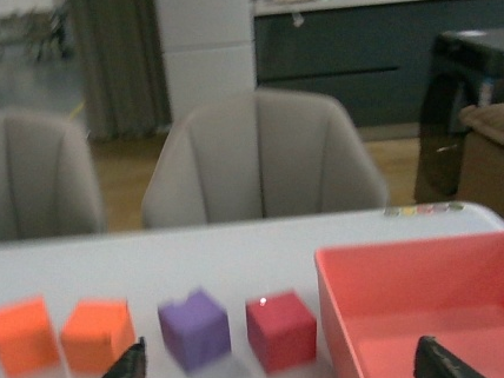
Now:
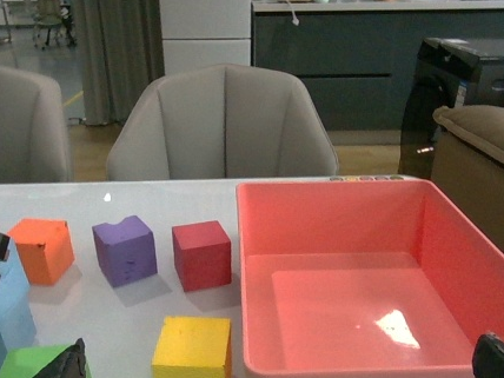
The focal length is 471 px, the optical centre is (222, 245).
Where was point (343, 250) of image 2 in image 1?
[428, 309]
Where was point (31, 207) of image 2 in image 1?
[73, 272]
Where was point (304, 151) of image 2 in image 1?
[349, 181]
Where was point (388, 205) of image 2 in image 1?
[478, 260]
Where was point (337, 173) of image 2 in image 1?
[389, 204]
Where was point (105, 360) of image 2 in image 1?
out of view
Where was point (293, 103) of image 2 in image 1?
[333, 130]
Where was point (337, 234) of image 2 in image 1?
[422, 294]
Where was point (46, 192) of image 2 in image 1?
[85, 251]
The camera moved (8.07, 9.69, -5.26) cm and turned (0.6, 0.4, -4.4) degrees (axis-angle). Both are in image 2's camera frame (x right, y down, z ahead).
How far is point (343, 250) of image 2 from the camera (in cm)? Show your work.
Same point in image 1: (428, 309)
Lens distortion: small
Corrected for the turn = (428, 309) rotated by (-0.6, -0.4, 4.4) degrees = (419, 329)
Parallax in y = 329 - 250 = 79 px
Pixels from centre = 329 - 245 = 84 px
Depth = (focal length * move down - pixels from centre * move ahead) / parallax = (471 * 9.69 - 84 * (-5.26)) / 79 = (4563.99 - (-441.84)) / 79 = 5005.83 / 79 = 63.4 cm
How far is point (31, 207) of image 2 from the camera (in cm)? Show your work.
Same point in image 1: (73, 272)
Lens distortion: small
Corrected for the turn = (73, 272) rotated by (-0.6, -0.4, 4.4) degrees = (67, 265)
Parallax in y = 265 - 207 = 58 px
Pixels from centre = 265 - 245 = 20 px
Depth = (focal length * move down - pixels from centre * move ahead) / parallax = (471 * 9.69 - 20 * (-5.26)) / 58 = (4563.99 - (-105.2)) / 58 = 4669.19 / 58 = 80.5 cm
